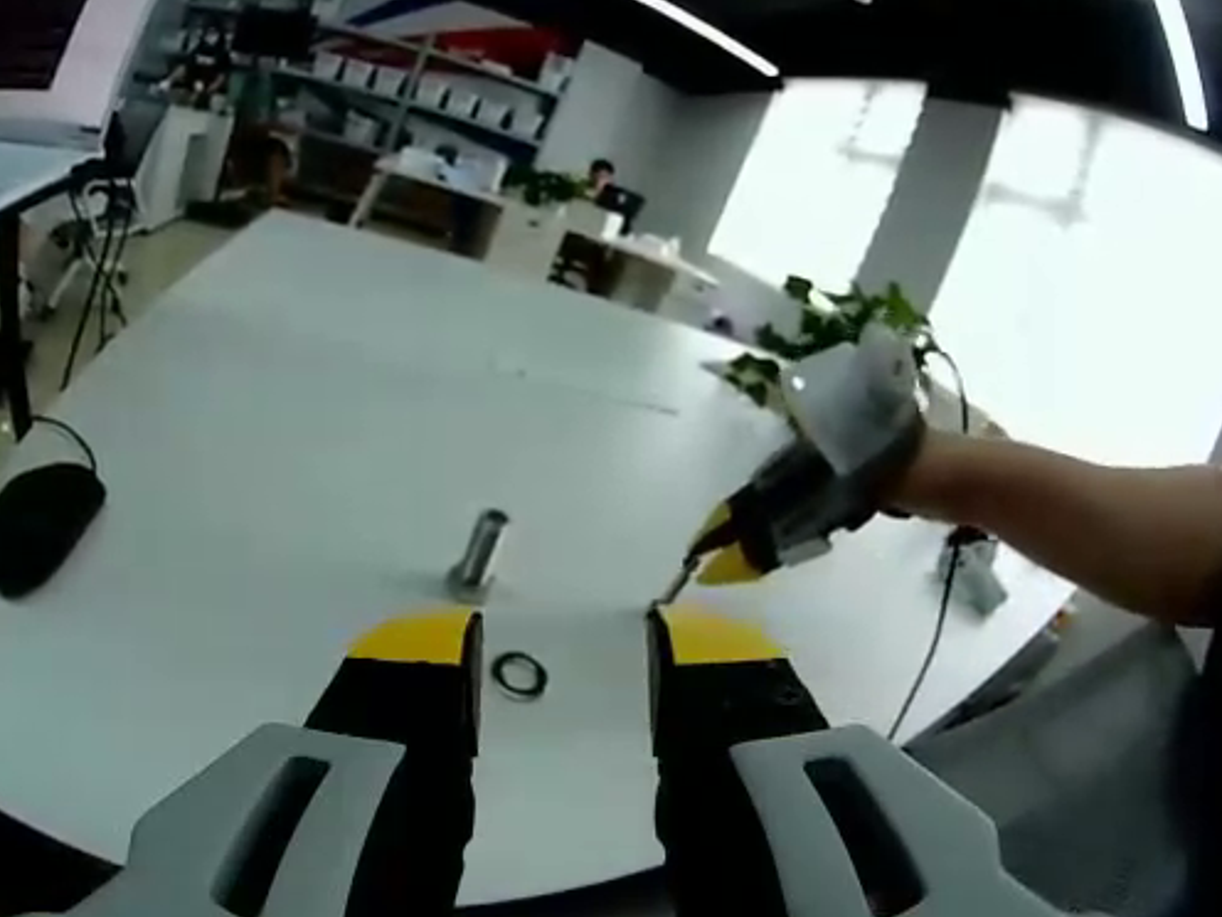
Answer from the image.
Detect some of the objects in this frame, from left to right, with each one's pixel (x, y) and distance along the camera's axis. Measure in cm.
- white standing desk: [183, 158]; 282.8 cm
- computer monitor: [272, 33]; 302.1 cm
- metal cylinder: [474, 573]; 32.4 cm
- green potted plant: [535, 188]; 340.4 cm
- white standing desk: [646, 279]; 347.6 cm
- green potted plant: [826, 321]; 103.0 cm

